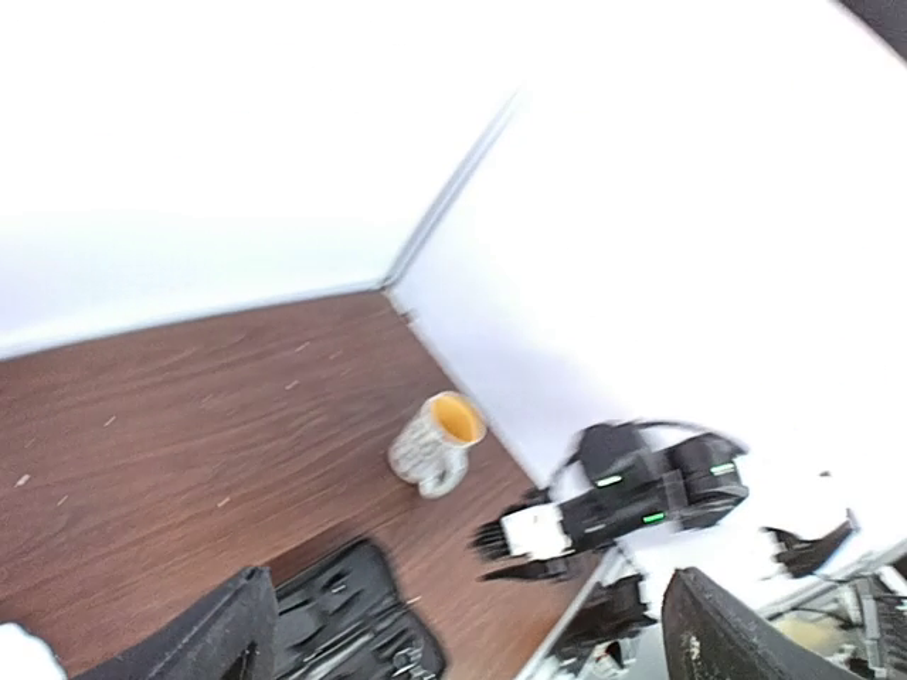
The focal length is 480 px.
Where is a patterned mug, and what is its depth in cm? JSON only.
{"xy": [427, 454], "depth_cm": 65.1}
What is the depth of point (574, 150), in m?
0.753
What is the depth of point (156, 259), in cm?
54.9
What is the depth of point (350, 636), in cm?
47.7
